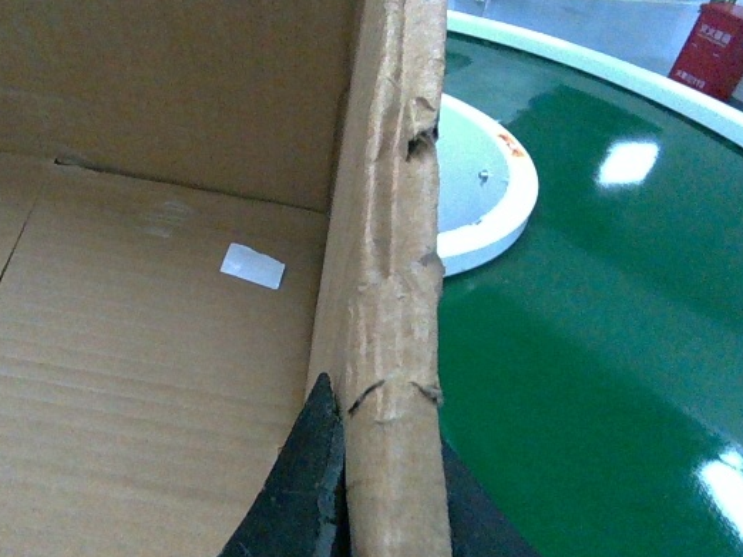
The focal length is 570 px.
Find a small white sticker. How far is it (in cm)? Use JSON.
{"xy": [242, 262], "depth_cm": 29.2}
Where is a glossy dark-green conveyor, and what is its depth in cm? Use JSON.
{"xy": [594, 348], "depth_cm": 59.1}
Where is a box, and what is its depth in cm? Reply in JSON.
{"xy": [100, 96], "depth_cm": 26.1}
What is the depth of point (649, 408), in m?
0.536
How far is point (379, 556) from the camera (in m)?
0.064
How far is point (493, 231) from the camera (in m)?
0.677
